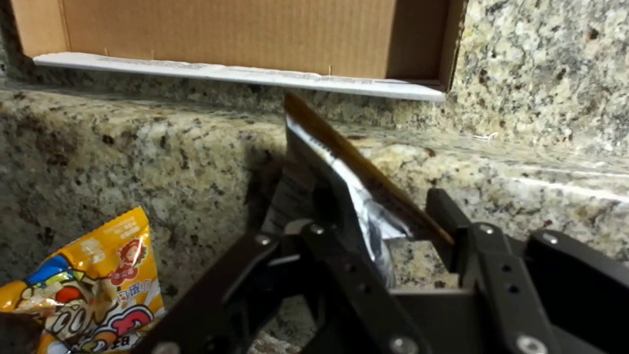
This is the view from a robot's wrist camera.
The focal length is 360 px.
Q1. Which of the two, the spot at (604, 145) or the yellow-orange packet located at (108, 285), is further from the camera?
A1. the spot at (604, 145)

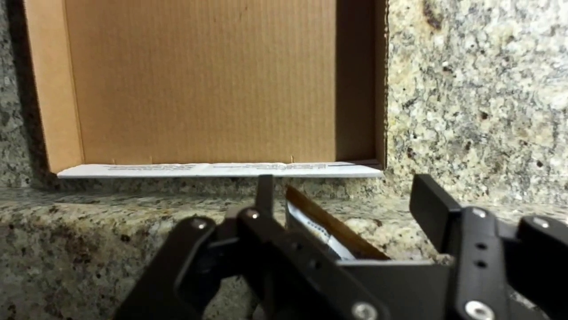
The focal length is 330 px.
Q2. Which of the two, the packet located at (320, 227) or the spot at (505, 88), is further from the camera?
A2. the spot at (505, 88)

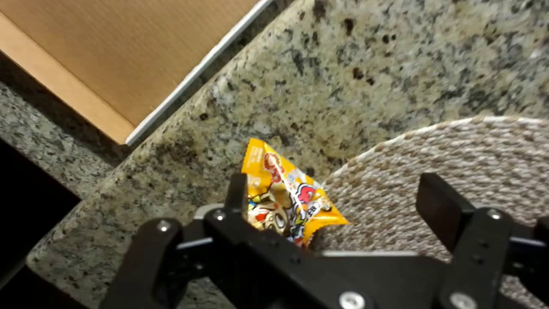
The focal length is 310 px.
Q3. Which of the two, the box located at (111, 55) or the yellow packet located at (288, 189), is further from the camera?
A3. the box

